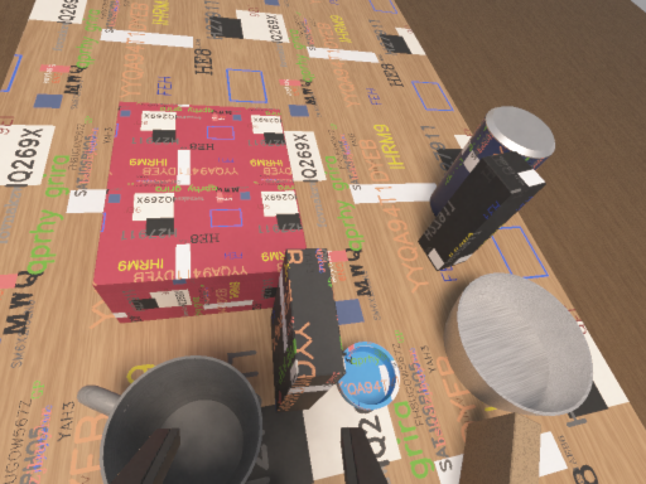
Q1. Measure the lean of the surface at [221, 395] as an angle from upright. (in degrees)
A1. about 8°

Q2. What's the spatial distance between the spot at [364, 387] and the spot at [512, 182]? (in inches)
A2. about 8 inches

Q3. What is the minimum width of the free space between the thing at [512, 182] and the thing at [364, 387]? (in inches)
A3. about 4 inches

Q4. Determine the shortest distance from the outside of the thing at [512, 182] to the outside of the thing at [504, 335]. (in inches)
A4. about 1 inch

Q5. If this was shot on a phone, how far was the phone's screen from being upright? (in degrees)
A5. about 55°

